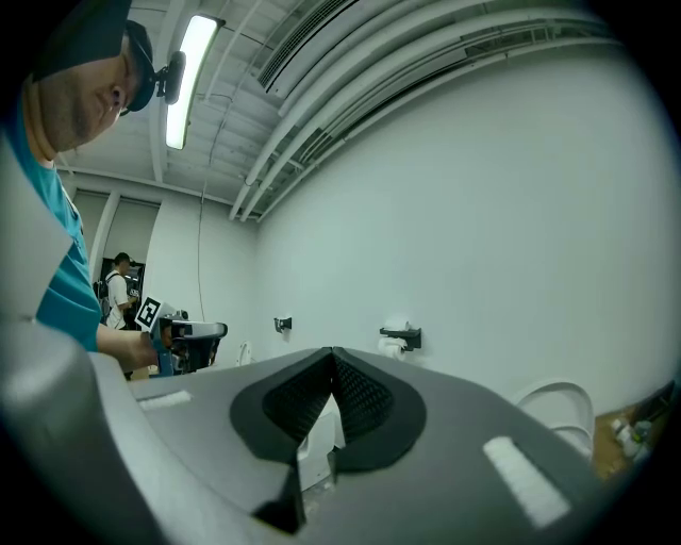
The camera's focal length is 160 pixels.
Range to point (437,195)?
Answer: Its depth is about 657 millimeters.
So how far away from us is point (361,150) in this picture?
Answer: Maybe 1038 millimeters.
What's the camera depth reading for point (251,227)?
Answer: Approximately 2278 millimeters.
So which is further, point (463,314) or point (312,185)?
Answer: I think point (312,185).
Estimate the distance that separates point (432,359) and point (251,227).
Answer: My estimate is 2671 millimeters.
